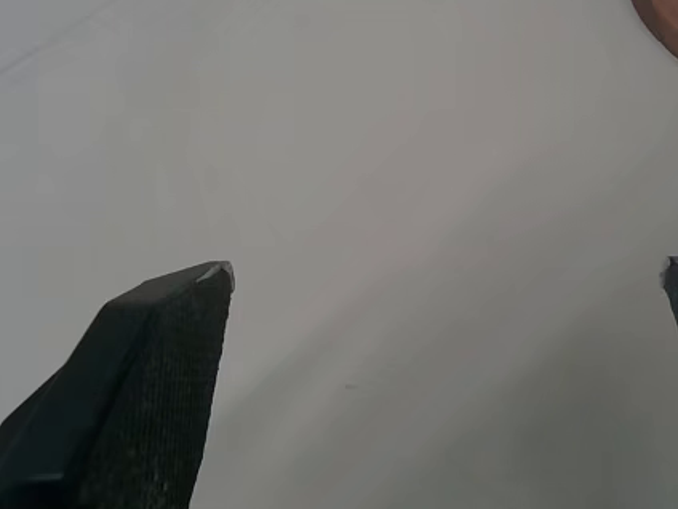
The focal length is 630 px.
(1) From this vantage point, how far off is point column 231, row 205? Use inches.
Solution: 7.8
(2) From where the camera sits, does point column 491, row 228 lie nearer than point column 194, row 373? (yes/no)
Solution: no
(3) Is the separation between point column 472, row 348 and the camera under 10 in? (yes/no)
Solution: yes
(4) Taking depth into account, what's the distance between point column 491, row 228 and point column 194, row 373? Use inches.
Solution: 4.3
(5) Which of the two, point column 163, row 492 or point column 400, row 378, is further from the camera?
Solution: point column 400, row 378
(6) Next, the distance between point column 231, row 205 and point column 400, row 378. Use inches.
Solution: 3.0
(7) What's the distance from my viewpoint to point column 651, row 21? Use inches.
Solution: 7.8
